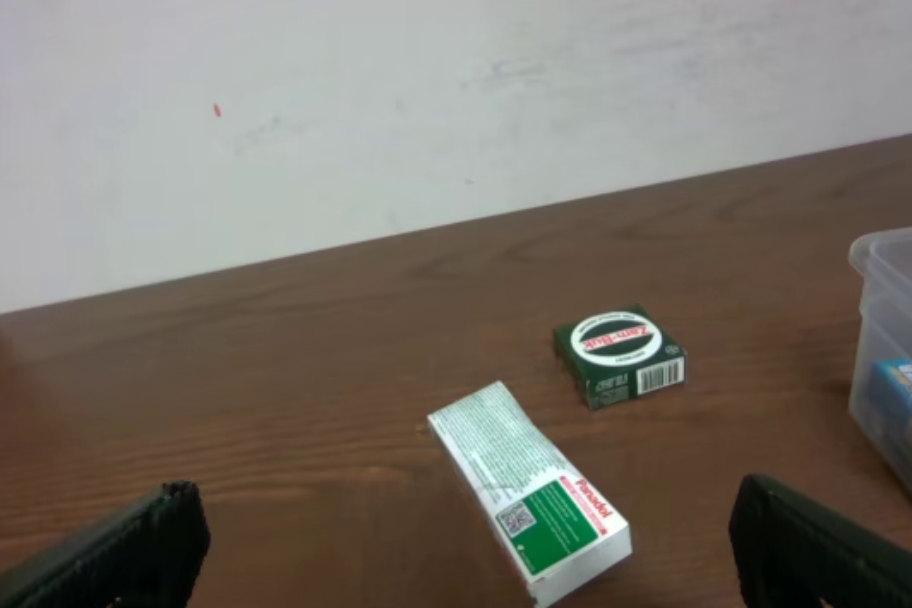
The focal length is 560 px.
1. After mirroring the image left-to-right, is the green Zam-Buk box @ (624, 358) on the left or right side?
left
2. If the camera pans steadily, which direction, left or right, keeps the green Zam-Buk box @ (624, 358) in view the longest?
right
